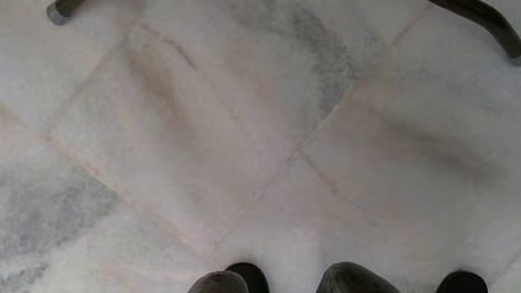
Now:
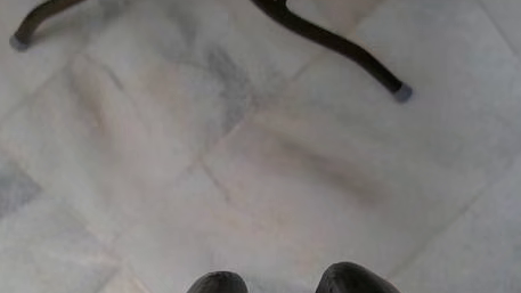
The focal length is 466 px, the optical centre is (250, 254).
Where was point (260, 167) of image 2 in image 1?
[367, 153]
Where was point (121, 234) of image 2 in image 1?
[221, 243]
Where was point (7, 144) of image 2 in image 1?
[67, 146]
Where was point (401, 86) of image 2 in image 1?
out of view
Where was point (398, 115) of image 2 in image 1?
[514, 81]
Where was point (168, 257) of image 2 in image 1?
[277, 263]
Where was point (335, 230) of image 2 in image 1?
[453, 219]
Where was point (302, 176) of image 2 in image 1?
[414, 160]
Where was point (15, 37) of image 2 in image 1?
[55, 6]
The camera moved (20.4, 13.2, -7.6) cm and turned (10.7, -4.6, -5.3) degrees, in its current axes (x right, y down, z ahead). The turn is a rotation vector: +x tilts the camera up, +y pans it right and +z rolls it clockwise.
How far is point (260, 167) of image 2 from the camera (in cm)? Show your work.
Match in image 1: (367, 153)
Lens distortion: small
With the camera's turn undone = (367, 153) rotated by (-10.7, 4.6, 5.3) degrees = (410, 253)
Shift in x = 410 − 260 = 150 px
Pixels from centre = 410 − 250 = 160 px
Depth = (focal length × move right − pixels from centre × move ahead) ÷ shift = (466 × 20.4 − 160 × (-7.6)) ÷ 150 = (9506.4 − (-1216)) ÷ 150 = 10722.4 ÷ 150 = 71.5 cm
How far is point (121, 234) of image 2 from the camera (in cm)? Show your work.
Match in image 1: (221, 243)
Lens distortion: small
With the camera's turn undone = (221, 243) rotated by (-10.7, 4.6, 5.3) degrees = (255, 330)
Shift in x = 255 − 121 = 134 px
Pixels from centre = 255 − 250 = 5 px
Depth = (focal length × move right − pixels from centre × move ahead) ÷ shift = (466 × 20.4 − 5 × (-7.6)) ÷ 134 = (9506.4 − (-38)) ÷ 134 = 9544.4 ÷ 134 = 71.2 cm
